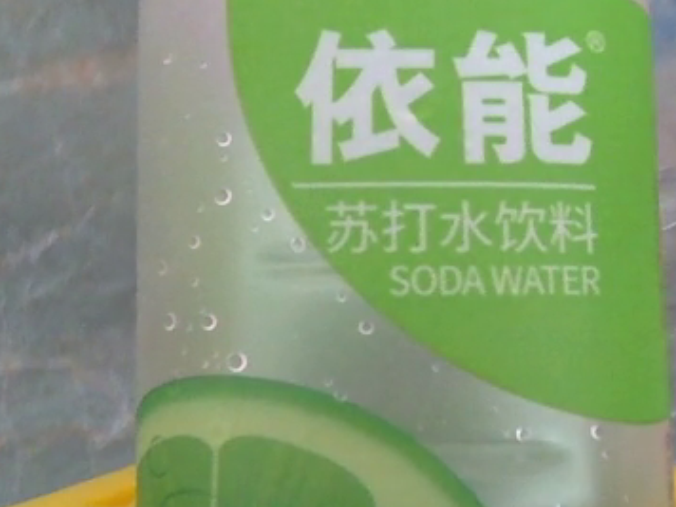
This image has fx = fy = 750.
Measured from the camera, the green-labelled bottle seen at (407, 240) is 6 cm away.
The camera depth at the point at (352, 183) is 6 cm.
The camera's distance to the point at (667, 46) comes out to 17 cm.
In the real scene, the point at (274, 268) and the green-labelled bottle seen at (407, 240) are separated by 1 cm, point to point.
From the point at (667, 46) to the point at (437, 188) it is 13 cm.
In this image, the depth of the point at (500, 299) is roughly 6 cm.
